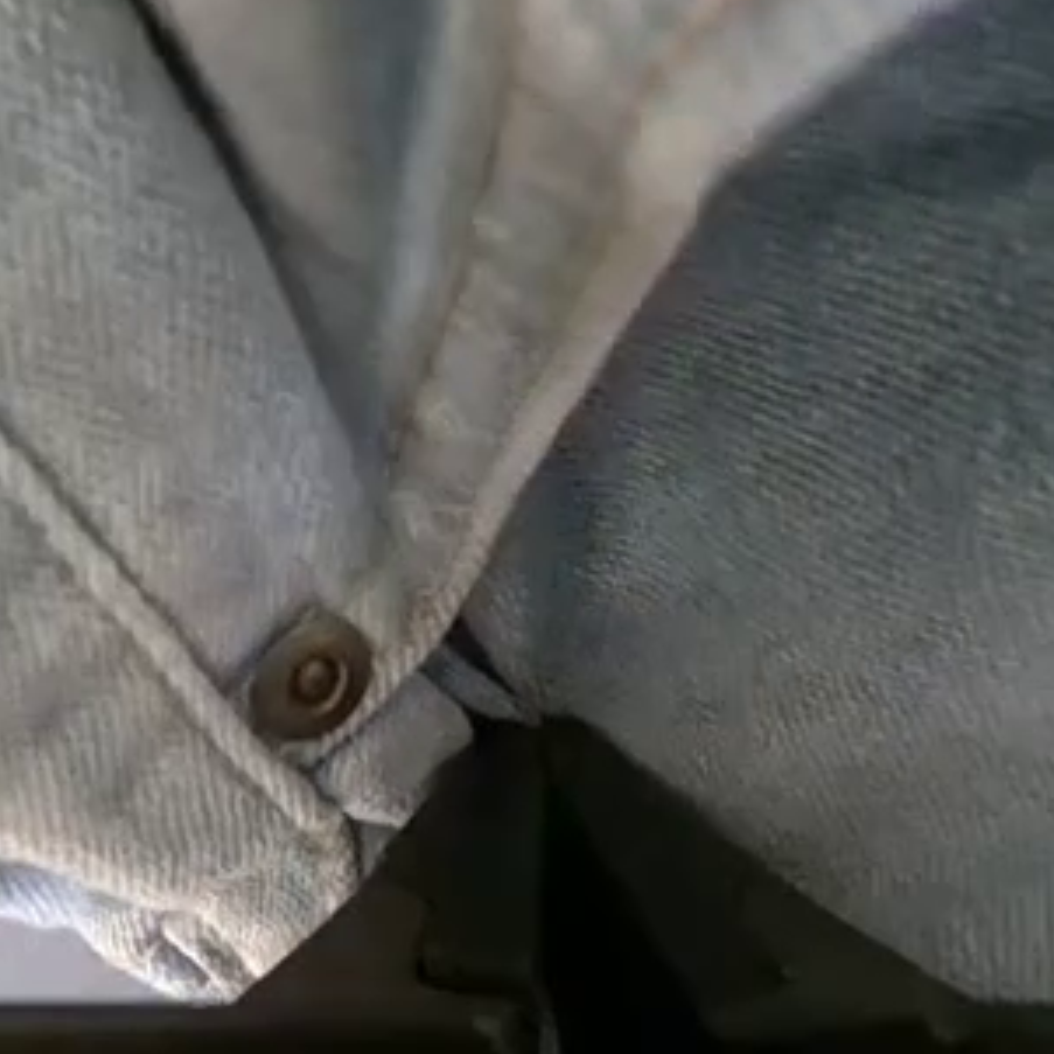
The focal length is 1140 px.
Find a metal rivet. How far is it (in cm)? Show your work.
Pixel: (313, 677)
Endpoints: (259, 731), (360, 630)
Size in pixels = sqrt((360 - 259)**2 + (731 - 630)**2) = 143 px
Actual size ~ 1.3 cm
Depth = focal length * actual size / size in pixels = 1140 * 1.3 / 143 = 10.4 cm
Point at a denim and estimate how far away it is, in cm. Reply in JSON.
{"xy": [842, 327], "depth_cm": 8.4}
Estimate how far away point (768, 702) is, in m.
0.096
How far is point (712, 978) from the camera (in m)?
0.061
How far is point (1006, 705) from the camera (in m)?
0.095
